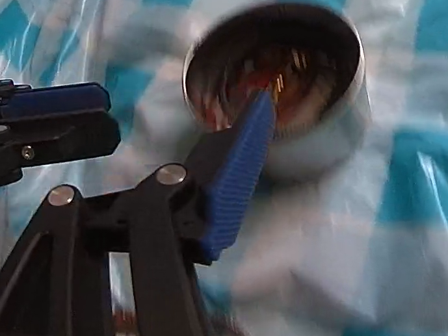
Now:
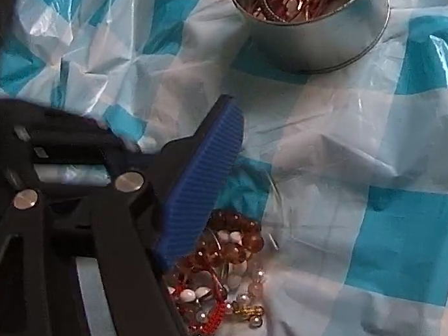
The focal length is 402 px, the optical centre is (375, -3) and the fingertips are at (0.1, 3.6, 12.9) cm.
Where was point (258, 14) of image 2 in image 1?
[216, 112]
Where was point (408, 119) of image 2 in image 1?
[390, 257]
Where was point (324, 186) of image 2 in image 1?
[292, 320]
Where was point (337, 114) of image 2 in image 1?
[307, 241]
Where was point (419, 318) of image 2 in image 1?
out of view
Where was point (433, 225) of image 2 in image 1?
out of view
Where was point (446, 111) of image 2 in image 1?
[435, 249]
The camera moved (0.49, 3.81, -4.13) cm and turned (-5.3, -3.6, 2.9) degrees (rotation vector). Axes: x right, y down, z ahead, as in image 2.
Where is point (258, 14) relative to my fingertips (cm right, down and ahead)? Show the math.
Same point in image 1: (216, 112)
Lens distortion: too large to triangulate
Depth by eye: about 25.8 cm
Right of the camera: about -7.8 cm
Down from the camera: about 1.1 cm
From the fingertips = (right, down, depth) - fingertips = (-7.8, 1.1, 25.8) - (0.1, 3.6, 12.9) = (-7.9, -2.5, 12.9) cm
Between the fingers? no
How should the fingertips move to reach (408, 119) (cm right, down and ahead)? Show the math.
Same point in image 1: (390, 257)
Lens distortion: too large to triangulate
Depth by eye: about 20.6 cm
Right of the camera: about 1.8 cm
Down from the camera: about 6.5 cm
From the fingertips = (right, down, depth) - fingertips = (1.8, 6.5, 20.6) - (0.1, 3.6, 12.9) = (1.7, 2.9, 7.7) cm
Between the fingers? no
